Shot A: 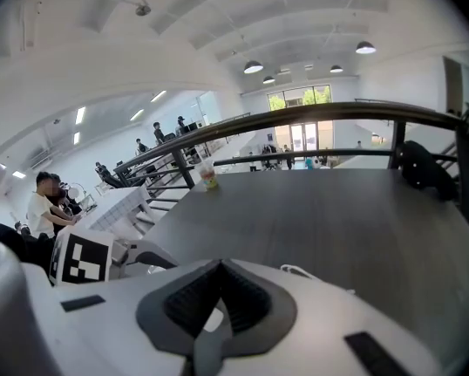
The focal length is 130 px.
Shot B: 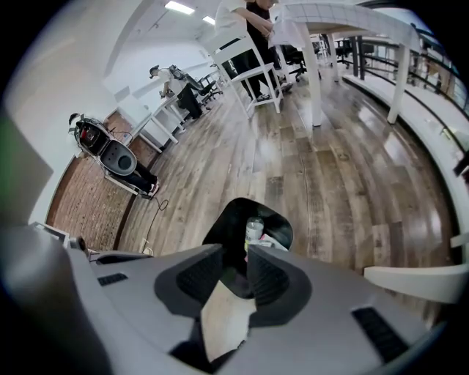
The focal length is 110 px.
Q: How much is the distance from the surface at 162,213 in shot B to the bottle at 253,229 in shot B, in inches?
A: 40.4 in or so.
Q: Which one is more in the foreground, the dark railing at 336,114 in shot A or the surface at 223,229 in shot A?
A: That's the surface at 223,229 in shot A.
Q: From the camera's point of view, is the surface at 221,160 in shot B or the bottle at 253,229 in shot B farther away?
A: That would be the surface at 221,160 in shot B.
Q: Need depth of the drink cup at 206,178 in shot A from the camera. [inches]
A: 25.4 in, roughly.
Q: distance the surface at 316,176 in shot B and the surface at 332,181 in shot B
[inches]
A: I'd say 3.2 in.
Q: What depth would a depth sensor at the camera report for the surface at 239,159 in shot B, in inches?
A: The camera is 32.9 in from the surface at 239,159 in shot B.
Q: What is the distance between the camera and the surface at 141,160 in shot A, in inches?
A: Looks like 46.5 in.
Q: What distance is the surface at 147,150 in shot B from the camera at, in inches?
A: The depth is 80.7 in.
